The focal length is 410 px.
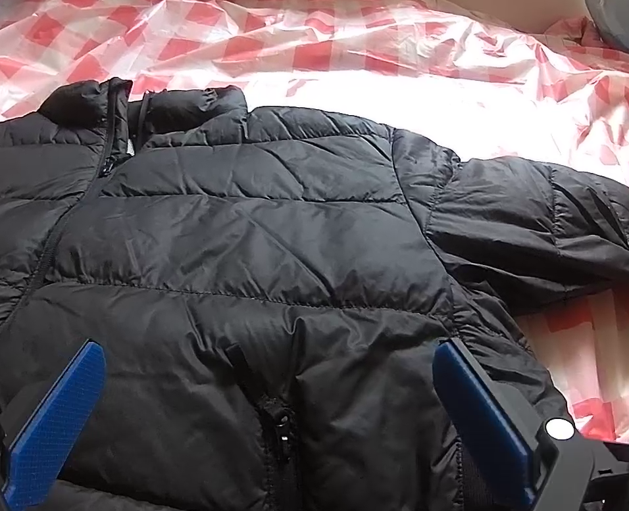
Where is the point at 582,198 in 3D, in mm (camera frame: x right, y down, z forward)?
(228, -43, 284)

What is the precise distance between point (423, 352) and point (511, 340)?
0.075 m

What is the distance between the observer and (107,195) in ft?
0.859

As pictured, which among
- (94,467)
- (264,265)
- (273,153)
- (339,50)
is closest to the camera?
(94,467)

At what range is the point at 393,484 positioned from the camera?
153mm

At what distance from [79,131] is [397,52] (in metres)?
0.475

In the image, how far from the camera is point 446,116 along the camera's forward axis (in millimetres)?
468

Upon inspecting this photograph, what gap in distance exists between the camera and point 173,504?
0.460 feet

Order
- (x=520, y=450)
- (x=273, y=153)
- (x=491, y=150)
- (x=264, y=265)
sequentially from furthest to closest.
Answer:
1. (x=491, y=150)
2. (x=273, y=153)
3. (x=264, y=265)
4. (x=520, y=450)

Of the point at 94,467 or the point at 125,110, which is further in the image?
the point at 125,110

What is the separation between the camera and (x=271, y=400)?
6.76 inches

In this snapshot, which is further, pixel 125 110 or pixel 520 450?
pixel 125 110

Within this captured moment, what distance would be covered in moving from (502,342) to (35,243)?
11.35 inches

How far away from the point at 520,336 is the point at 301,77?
1.426 ft

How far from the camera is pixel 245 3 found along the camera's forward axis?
2.245 feet

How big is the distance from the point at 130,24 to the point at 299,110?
421mm

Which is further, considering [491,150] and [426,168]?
[491,150]

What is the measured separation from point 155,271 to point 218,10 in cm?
60.8

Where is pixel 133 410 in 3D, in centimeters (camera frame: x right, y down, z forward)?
(-7.6, 6.9, 15.3)

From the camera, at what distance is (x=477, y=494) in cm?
14.8

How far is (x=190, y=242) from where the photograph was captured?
222mm

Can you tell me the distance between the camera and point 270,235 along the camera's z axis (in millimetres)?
233

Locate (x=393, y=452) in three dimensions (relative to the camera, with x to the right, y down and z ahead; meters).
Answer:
(0.036, 0.086, 0.160)
